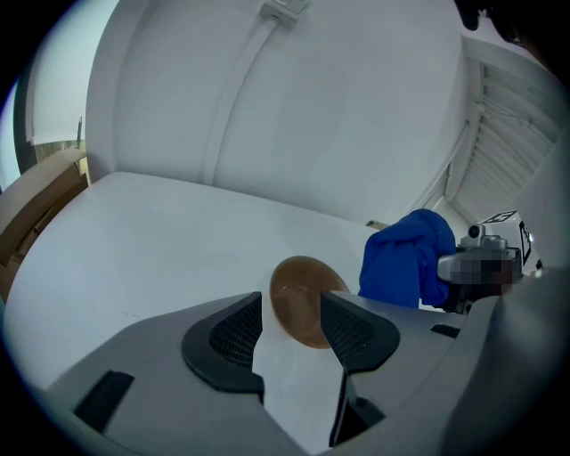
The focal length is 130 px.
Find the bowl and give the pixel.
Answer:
[301, 293]

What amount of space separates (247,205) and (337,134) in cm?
37.4

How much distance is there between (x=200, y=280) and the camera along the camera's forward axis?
16.2 cm

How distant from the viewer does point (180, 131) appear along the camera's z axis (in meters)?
0.23

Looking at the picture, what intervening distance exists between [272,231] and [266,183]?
0.19m

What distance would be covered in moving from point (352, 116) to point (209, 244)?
0.55m

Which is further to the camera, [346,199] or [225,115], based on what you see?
[346,199]

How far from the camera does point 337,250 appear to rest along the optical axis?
1.237ft

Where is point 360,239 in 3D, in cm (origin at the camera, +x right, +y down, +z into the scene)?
(29.4, 4.6, 50.8)

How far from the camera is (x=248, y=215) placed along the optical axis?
0.31 m

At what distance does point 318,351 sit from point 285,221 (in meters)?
0.30

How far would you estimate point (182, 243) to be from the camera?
0.18 m

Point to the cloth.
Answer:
(408, 257)

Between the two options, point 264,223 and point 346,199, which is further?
point 346,199

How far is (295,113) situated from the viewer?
0.30 metres

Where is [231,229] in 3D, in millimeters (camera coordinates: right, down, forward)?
(-113, 3, 256)

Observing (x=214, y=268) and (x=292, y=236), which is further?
(x=292, y=236)

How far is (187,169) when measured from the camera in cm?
29.6

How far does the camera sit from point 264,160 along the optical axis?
371 mm
